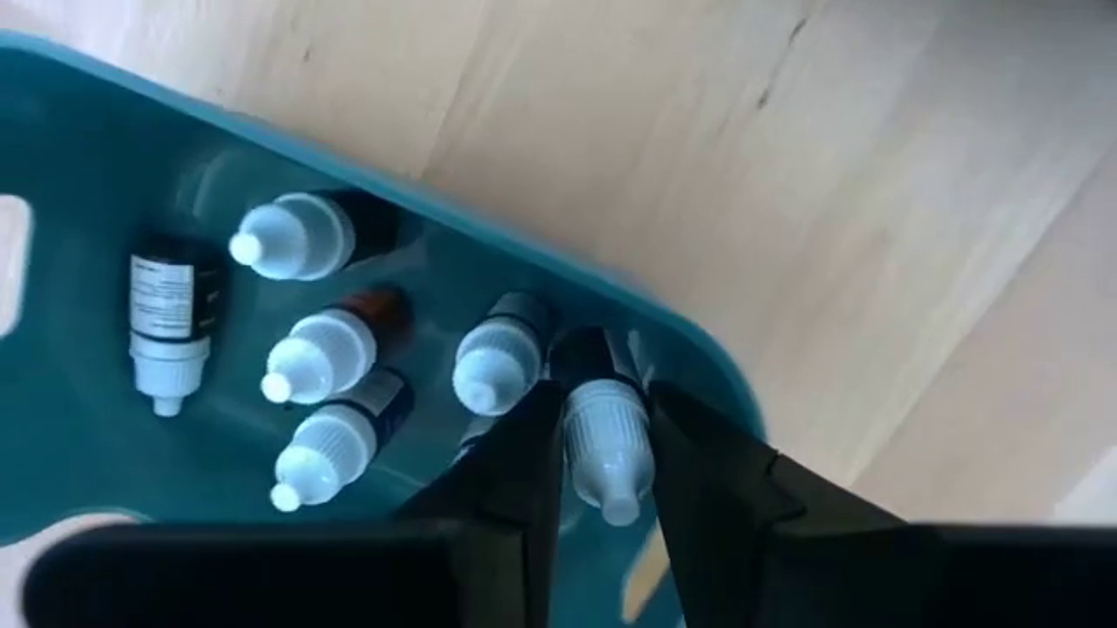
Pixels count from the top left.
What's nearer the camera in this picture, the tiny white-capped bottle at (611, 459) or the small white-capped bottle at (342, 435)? the tiny white-capped bottle
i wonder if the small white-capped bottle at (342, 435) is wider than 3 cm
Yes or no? no
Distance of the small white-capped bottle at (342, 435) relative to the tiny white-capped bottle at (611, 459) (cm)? 6 cm
